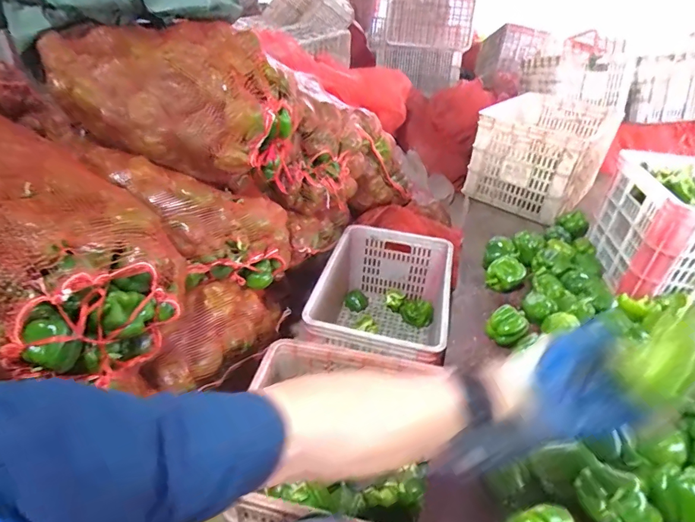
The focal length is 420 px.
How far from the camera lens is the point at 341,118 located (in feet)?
3.842

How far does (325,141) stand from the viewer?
3.627 ft

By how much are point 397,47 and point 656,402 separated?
7.500 ft

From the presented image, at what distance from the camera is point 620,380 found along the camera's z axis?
15.24 inches

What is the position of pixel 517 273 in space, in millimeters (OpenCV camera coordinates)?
(411, 31, 1014)

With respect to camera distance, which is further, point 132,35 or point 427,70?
point 427,70

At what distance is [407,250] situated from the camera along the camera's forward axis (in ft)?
4.465

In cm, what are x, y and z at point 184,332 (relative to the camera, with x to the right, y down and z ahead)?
(-33.1, 14.4, 85.1)

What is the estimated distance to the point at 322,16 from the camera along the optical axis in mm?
2157

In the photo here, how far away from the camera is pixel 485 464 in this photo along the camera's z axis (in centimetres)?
34.8

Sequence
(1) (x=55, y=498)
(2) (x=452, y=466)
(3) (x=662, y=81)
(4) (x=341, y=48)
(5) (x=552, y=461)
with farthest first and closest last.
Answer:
(4) (x=341, y=48) > (3) (x=662, y=81) > (5) (x=552, y=461) > (2) (x=452, y=466) > (1) (x=55, y=498)

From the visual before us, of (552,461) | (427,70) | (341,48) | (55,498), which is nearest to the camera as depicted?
(55,498)

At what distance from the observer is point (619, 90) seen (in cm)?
171.8

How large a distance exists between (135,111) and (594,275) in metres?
1.118

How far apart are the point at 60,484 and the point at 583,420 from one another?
0.408 meters

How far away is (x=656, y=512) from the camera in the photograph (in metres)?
0.577

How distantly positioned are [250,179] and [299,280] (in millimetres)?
351

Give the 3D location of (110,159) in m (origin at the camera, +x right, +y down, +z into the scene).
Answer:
(-0.548, -0.236, 0.970)

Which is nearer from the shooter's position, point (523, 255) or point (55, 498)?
point (55, 498)

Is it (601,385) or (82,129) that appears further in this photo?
(82,129)

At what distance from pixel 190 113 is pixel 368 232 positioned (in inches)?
27.43

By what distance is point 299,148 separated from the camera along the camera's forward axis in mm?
1098

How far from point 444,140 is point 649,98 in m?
0.865
